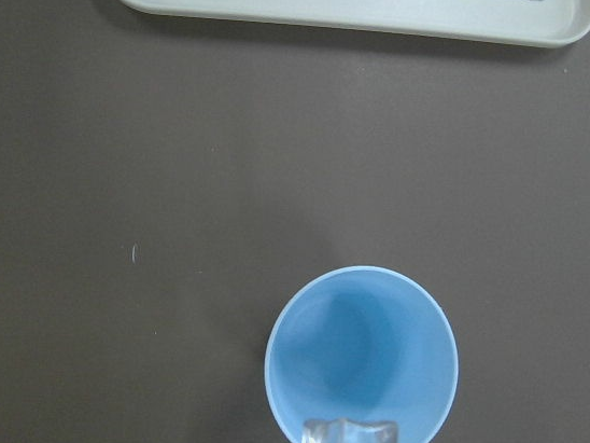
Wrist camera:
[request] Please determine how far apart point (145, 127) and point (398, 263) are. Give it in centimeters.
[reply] 16.0 centimeters
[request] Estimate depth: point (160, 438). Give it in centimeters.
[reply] 25.8 centimeters
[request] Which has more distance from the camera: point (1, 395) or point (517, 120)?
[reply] point (517, 120)
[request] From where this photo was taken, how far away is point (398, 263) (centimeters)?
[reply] 28.4 centimeters
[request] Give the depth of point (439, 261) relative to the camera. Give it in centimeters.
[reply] 28.7 centimeters
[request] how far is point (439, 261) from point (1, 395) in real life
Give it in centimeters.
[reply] 23.9 centimeters
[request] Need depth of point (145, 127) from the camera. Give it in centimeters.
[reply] 27.8 centimeters
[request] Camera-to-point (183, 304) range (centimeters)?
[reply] 26.8 centimeters
